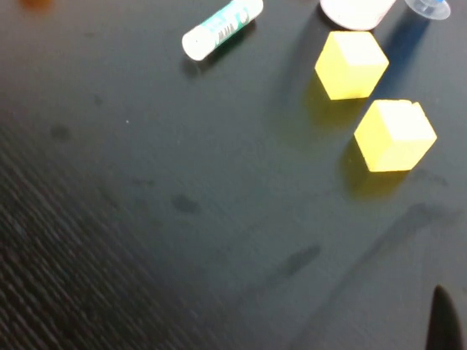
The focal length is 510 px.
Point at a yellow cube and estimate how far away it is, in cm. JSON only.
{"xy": [394, 135], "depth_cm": 33.2}
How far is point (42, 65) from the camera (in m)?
0.327
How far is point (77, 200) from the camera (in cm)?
27.6
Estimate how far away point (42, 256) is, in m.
0.252
